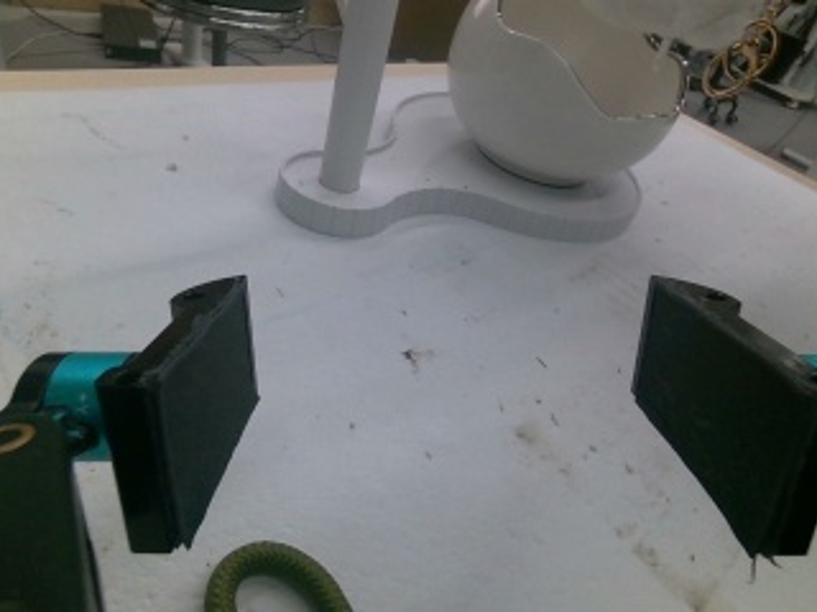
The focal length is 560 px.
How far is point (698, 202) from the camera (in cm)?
40.7
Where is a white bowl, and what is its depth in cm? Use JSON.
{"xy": [565, 87], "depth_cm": 26.7}
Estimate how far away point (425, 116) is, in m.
0.37
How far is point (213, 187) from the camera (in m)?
0.27
